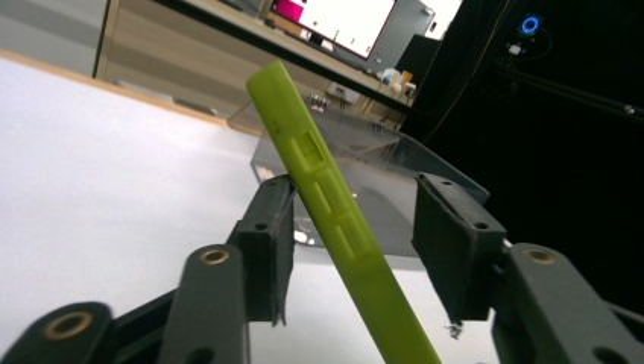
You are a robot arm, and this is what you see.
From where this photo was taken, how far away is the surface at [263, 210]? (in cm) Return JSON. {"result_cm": 8.3}
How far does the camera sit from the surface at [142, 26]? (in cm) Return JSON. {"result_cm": 123.3}
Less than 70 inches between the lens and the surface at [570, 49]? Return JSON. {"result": true}
